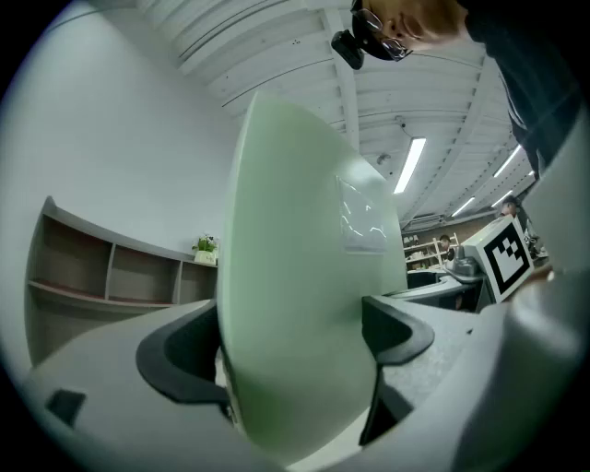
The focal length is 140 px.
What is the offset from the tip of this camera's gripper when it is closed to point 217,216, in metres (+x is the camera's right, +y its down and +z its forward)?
(-0.603, -0.189, 0.864)

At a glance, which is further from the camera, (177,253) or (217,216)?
(217,216)

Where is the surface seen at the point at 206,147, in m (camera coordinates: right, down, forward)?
(-0.733, -0.708, 0.920)

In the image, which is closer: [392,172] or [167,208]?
[167,208]

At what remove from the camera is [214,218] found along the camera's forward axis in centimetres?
94.5

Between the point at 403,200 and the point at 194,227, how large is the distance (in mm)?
4530

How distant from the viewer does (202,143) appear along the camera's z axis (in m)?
0.886

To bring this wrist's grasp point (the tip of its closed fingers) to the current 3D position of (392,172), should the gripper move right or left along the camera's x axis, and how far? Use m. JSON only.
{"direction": "right", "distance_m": 1.905}

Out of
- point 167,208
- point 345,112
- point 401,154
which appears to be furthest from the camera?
point 401,154

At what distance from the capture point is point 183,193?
0.730m

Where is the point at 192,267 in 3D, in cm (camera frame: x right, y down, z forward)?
(-59.7, 19.7, 68.7)

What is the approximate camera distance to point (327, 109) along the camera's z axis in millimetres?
1272

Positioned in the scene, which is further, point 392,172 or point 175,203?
point 392,172

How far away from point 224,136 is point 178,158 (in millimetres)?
659

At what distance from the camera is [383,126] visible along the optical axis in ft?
4.733

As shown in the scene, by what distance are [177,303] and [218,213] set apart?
0.705 m

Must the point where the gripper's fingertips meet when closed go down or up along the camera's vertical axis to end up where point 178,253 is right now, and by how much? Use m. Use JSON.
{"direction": "down", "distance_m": 0.059}

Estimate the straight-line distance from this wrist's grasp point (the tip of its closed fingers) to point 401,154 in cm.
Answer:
288.3

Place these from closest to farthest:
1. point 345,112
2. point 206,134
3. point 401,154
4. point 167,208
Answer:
point 167,208
point 206,134
point 345,112
point 401,154

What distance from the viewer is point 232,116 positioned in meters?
1.246

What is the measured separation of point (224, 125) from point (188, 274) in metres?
1.459

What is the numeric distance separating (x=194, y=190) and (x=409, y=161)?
248.2cm

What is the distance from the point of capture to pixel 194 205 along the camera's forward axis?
0.800 m

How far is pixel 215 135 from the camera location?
102.2cm

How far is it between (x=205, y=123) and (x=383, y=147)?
93.25 inches

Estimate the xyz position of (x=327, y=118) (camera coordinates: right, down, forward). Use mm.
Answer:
(394, -1407, 1383)

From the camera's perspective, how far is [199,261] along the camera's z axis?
695 mm
